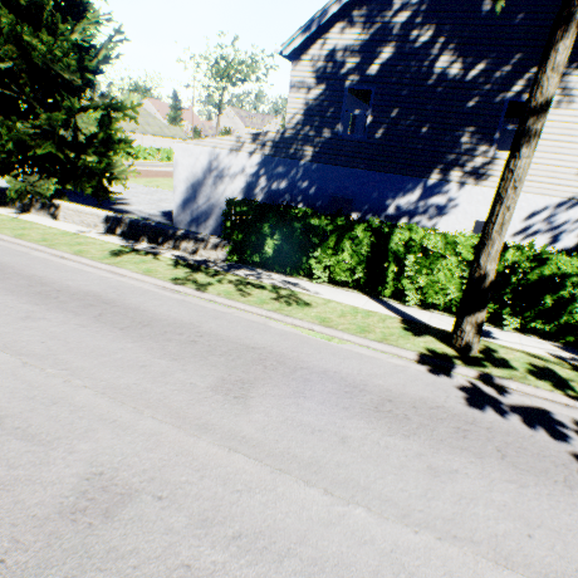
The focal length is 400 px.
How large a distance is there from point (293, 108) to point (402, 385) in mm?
11317

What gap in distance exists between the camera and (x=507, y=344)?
9.60m

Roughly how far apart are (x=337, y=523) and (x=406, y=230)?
8.79 metres

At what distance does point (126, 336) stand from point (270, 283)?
4940 millimetres

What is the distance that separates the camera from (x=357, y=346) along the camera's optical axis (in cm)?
880

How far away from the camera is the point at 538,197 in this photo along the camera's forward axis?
12338 millimetres

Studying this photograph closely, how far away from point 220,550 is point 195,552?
0.80ft

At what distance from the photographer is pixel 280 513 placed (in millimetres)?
4360

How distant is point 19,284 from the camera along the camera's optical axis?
32.2 ft

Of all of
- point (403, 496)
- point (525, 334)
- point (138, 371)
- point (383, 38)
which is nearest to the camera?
point (403, 496)

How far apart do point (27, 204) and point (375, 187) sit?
13.8m

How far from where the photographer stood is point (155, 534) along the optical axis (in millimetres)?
3952

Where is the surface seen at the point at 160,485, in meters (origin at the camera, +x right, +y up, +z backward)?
(-1.49, -2.28, -4.55)

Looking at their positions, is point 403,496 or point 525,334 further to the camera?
point 525,334

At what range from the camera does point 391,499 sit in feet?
15.5

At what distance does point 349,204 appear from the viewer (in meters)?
24.9

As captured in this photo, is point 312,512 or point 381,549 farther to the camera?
point 312,512

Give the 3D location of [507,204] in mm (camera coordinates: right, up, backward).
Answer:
(4266, 1635, -7879)

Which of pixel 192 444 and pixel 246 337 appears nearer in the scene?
pixel 192 444

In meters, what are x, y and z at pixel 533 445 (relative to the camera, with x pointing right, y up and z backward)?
(3.84, -2.46, -6.07)

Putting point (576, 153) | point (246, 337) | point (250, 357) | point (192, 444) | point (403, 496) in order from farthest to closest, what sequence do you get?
point (576, 153), point (246, 337), point (250, 357), point (192, 444), point (403, 496)

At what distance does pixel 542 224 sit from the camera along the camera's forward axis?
12.4 meters

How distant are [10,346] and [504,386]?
362 inches
